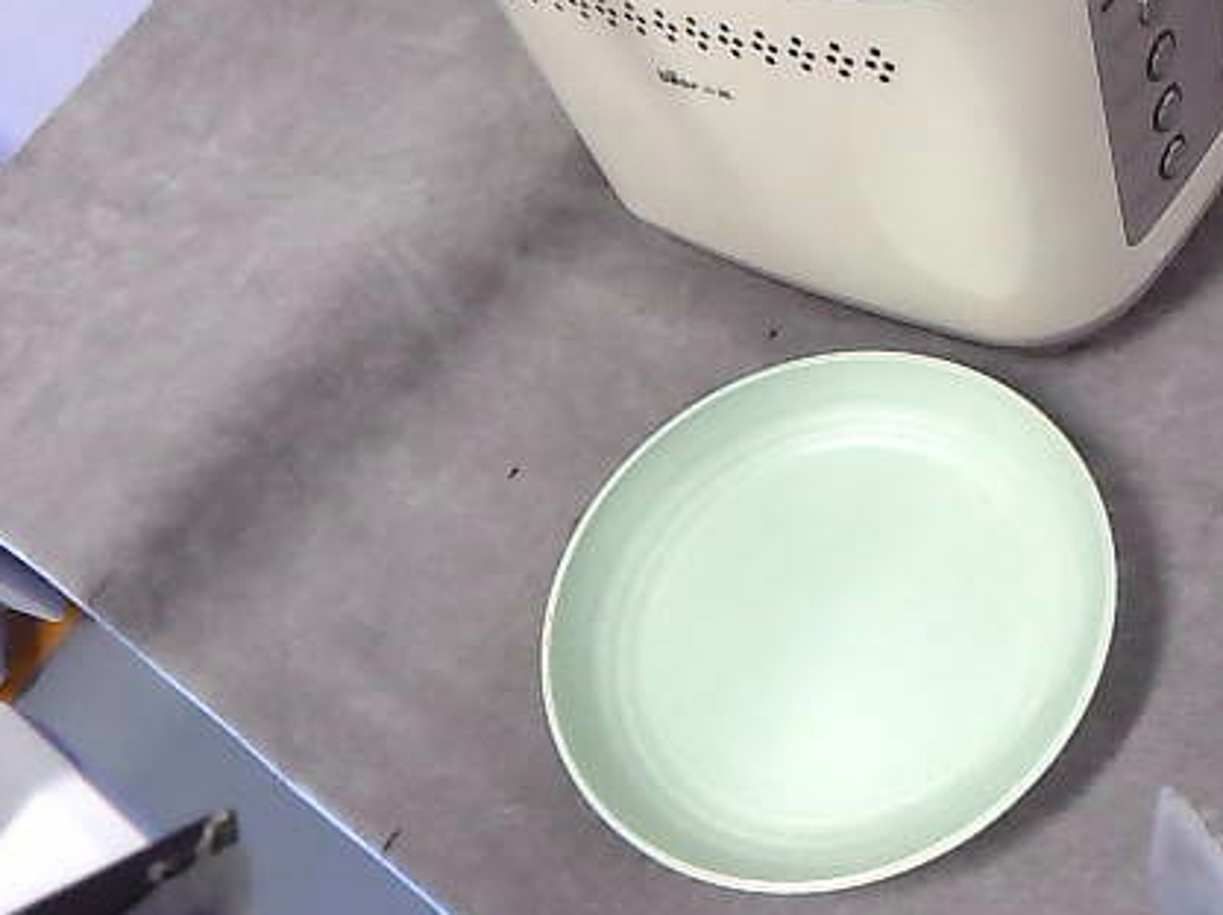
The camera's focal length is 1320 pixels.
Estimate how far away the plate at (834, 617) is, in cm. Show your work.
Actual size ≈ 19.7 cm
Edges: (544, 623), (1113, 623)
Size in pixels = 1113 - 544 = 569 px
Depth = focal length · actual size / size in pixels = 1320 · 19.7 / 569 = 45.7 cm
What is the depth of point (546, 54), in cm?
47.7
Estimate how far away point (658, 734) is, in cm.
45.8
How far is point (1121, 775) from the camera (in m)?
0.399
